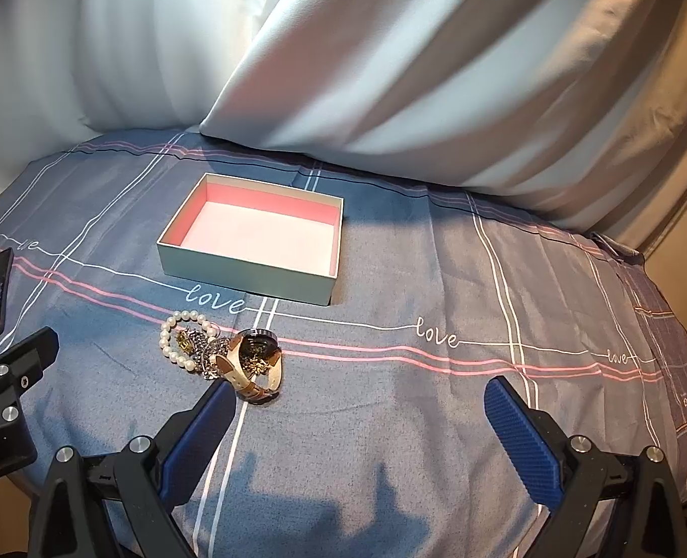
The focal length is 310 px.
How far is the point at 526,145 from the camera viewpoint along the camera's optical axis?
1.403 feet

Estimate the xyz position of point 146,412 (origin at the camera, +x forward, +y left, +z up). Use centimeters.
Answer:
(20.9, 17.2, -11.3)

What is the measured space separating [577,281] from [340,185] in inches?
19.14

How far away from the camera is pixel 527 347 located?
1.132ft

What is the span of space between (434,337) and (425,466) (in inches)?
5.90

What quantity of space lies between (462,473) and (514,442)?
197 mm

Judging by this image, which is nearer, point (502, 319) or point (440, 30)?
point (440, 30)

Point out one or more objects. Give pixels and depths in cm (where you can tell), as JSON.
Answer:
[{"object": "pearl bracelet", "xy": [177, 340]}, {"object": "beige strap", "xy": [275, 373], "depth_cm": 27.3}, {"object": "open box", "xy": [252, 271], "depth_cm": 31.1}]

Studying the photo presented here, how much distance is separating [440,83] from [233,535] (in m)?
0.546

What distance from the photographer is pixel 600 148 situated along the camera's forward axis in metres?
0.402

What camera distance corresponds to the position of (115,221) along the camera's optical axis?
0.356 m

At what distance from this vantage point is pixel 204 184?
38.4 cm

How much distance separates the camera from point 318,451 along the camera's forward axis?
0.228 metres

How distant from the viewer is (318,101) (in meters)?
0.375

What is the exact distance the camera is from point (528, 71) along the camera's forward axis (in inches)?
11.75

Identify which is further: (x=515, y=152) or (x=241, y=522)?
(x=515, y=152)

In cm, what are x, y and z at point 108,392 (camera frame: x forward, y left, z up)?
(20.7, 21.6, -10.0)

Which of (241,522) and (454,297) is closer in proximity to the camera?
(241,522)
